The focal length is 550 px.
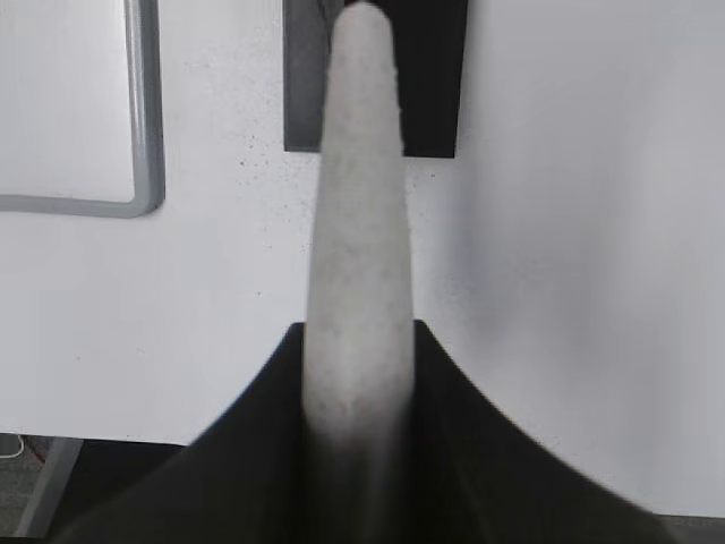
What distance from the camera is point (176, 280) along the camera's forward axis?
0.275 m

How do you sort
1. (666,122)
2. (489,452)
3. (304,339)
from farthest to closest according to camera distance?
(666,122) → (304,339) → (489,452)

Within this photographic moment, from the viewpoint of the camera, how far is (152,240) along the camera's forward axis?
26.9cm

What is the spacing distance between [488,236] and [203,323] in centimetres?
14.8

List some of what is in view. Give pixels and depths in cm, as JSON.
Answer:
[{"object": "pale knife", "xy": [360, 170], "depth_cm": 9.7}, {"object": "black knife stand", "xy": [436, 68], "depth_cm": 23.9}]

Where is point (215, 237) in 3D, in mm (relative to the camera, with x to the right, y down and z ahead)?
(-72, -7, 269)

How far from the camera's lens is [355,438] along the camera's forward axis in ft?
0.274

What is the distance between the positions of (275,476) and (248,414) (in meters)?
0.017

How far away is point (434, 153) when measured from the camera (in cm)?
25.1

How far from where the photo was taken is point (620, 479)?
303mm

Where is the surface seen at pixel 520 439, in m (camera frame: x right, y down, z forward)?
(0.021, 0.026, 0.076)

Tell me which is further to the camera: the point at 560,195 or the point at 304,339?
the point at 560,195

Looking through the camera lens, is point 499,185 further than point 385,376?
Yes

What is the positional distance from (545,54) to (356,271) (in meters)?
0.191

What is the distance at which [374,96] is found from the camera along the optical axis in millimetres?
103

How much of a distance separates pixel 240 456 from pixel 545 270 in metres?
0.224

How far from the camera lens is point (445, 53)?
0.778 ft

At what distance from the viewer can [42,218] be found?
0.874ft
